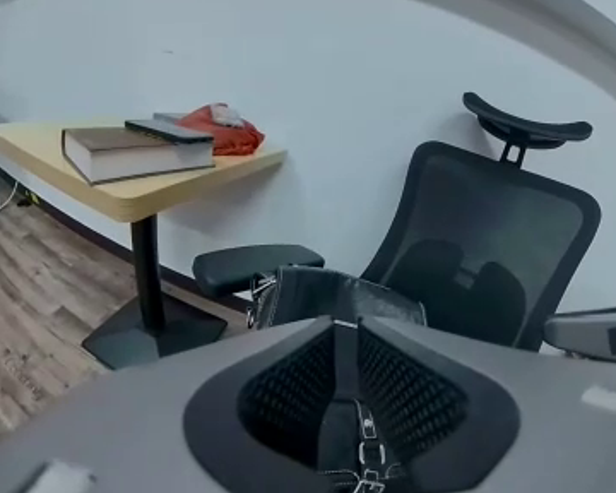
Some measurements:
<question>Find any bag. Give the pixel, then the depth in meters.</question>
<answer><305, 291>, 0.30 m</answer>
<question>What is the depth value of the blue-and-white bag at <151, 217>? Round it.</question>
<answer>can't see any blue-and-white bag</answer>
